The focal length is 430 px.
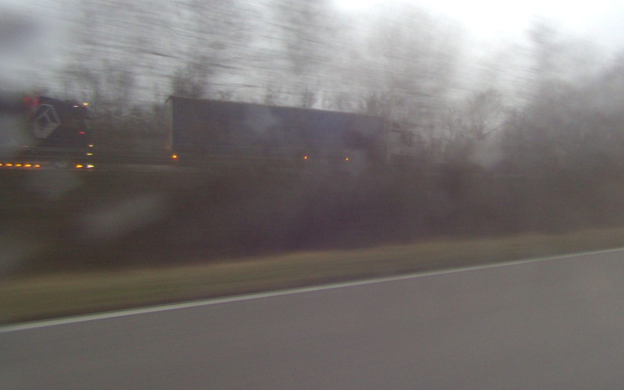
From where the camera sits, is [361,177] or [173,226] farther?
[361,177]

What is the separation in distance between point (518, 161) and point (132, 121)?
13.1 meters

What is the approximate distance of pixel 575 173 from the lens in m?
14.9

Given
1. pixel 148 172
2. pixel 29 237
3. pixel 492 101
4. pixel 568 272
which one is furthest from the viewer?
pixel 492 101

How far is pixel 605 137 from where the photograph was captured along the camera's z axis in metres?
16.7

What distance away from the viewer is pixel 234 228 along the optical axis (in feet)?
31.1

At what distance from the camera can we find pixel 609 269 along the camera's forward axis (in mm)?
6397

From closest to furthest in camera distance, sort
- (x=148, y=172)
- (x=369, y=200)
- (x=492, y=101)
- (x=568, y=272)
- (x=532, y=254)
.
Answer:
(x=568, y=272), (x=532, y=254), (x=148, y=172), (x=369, y=200), (x=492, y=101)

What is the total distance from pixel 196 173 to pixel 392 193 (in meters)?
4.86

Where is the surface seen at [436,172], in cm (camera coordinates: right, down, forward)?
(369, -62, 1240)

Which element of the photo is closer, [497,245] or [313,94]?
[497,245]

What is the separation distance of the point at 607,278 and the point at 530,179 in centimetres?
1053

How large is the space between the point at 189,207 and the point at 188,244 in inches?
38.8

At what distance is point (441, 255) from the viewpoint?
25.0ft

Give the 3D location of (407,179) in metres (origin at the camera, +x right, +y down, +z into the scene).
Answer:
(2.59, -0.39, 11.44)

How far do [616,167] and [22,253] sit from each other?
1925cm

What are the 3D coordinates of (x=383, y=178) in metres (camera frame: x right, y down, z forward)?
(1.87, -0.41, 11.12)

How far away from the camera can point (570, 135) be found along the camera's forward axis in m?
15.7

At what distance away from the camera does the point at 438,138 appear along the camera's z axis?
12.9 meters

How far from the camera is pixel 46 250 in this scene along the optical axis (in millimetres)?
7880

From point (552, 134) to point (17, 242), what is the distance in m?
16.8

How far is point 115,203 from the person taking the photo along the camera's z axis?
9.02 meters

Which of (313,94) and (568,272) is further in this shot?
(313,94)
